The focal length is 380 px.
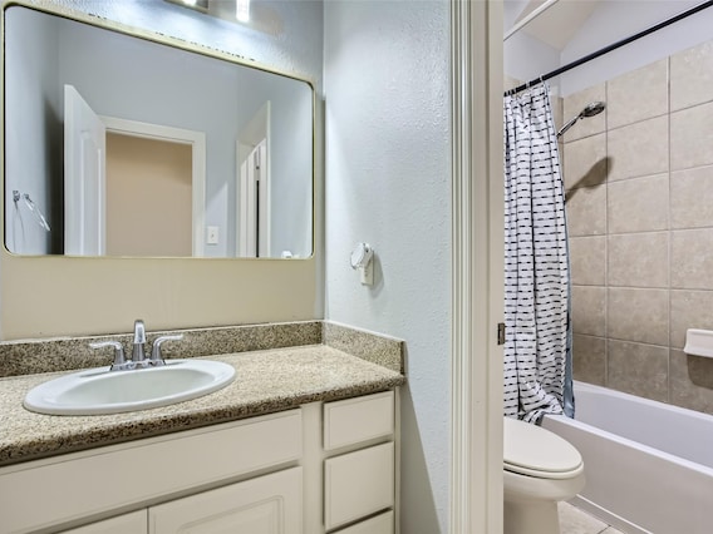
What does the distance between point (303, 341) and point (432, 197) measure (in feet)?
2.57

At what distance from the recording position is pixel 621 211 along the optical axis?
2.22 m

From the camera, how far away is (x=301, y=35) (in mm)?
1543

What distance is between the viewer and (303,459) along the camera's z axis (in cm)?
97

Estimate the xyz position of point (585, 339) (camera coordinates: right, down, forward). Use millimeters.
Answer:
(1438, 453, 2419)

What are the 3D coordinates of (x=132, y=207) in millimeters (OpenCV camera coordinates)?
(-739, -196, 1254)

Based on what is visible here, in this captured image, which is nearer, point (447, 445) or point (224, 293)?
point (447, 445)

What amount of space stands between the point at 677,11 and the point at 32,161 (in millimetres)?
2918

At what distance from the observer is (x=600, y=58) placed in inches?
90.6

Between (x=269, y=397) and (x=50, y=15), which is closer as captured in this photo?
(x=269, y=397)

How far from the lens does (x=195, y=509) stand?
83 cm

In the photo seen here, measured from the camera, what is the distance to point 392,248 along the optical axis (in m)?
1.18

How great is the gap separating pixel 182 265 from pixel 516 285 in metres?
1.50

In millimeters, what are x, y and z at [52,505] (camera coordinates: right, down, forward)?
(-563, 443, 703)

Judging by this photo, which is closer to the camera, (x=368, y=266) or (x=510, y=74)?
(x=368, y=266)

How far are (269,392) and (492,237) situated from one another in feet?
2.20

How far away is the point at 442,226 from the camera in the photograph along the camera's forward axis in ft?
3.28

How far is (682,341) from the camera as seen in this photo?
1.99 metres

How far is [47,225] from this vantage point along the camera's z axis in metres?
1.14

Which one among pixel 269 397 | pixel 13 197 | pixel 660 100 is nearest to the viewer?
pixel 269 397

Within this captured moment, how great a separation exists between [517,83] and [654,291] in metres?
1.40

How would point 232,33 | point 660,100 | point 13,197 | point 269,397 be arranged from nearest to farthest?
point 269,397 < point 13,197 < point 232,33 < point 660,100

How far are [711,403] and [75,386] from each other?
264 cm
